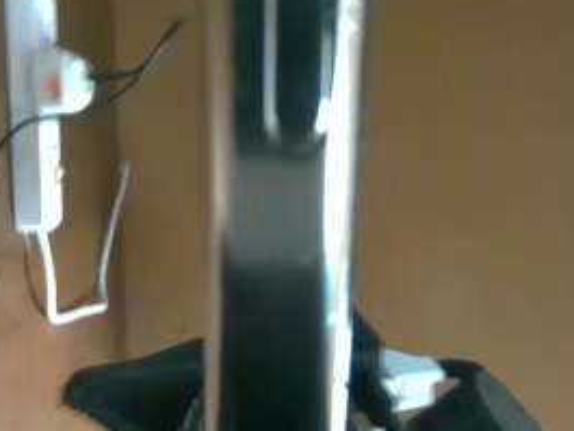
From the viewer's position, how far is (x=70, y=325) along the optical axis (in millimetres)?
761

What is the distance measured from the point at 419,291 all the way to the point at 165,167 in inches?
15.92

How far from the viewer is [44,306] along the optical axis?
26.39 inches

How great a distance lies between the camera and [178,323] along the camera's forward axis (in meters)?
1.04

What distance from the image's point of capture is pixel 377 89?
993 millimetres

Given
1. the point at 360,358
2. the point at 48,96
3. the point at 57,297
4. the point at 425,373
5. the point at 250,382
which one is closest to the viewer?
the point at 250,382

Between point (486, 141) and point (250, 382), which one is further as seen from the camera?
point (486, 141)

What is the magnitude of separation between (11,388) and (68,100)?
24.3 centimetres

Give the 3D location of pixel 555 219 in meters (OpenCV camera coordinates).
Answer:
(0.380, 0.005, 0.999)

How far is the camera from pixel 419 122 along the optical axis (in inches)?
39.17

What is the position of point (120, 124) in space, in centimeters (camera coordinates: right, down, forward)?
(-24.1, -13.2, 101.0)

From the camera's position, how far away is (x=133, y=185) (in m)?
1.02

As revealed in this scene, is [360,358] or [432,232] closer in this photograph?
[360,358]

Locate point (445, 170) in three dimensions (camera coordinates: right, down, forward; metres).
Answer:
(0.224, -0.066, 0.999)

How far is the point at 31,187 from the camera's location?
59.5 centimetres

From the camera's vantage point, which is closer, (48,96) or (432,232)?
(48,96)

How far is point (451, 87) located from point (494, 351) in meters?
0.38

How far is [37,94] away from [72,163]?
20.7cm

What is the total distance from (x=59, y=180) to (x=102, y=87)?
32.4cm

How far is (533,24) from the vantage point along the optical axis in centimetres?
98.3

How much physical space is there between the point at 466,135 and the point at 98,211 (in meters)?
0.52

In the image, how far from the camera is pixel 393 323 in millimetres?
1014

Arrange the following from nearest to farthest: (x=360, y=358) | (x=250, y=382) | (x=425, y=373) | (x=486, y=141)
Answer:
(x=250, y=382) < (x=360, y=358) < (x=425, y=373) < (x=486, y=141)
